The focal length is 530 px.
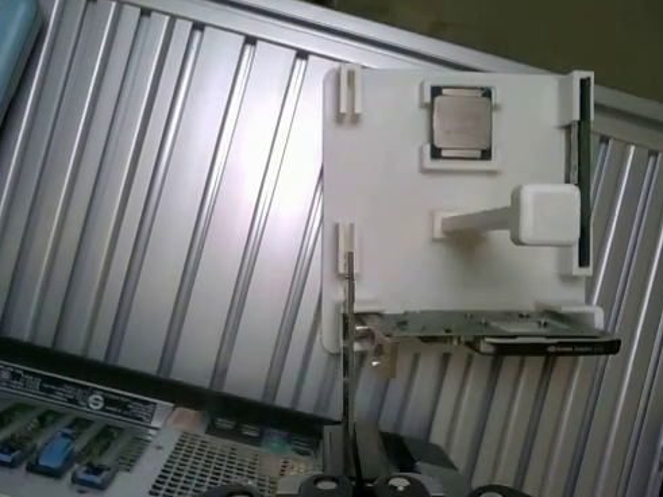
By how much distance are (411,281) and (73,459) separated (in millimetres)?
241

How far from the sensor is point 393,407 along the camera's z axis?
39.8 centimetres

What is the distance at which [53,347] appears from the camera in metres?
0.371

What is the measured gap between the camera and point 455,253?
39.2 centimetres

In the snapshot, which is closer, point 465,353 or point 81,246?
point 81,246

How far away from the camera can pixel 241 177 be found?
38.9cm

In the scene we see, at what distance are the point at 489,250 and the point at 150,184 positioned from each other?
0.252 metres

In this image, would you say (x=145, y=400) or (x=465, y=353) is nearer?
(x=145, y=400)

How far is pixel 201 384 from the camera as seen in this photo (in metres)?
0.383

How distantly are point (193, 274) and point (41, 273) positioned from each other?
0.109 metres

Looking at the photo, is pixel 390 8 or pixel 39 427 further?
pixel 390 8

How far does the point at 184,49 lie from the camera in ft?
1.261

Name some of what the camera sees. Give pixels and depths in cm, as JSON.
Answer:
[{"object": "ram", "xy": [579, 172], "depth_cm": 38.7}, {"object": "white tray", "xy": [401, 172], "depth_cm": 39.0}]

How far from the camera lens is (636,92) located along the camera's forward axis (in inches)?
53.15

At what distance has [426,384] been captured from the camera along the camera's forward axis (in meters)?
0.401

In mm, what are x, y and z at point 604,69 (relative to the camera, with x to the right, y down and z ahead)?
(683, -449, 1342)

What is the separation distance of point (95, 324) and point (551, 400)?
1.131 feet

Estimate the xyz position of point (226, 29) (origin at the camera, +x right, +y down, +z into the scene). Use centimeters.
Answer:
(-7.8, -16.3, 38.9)
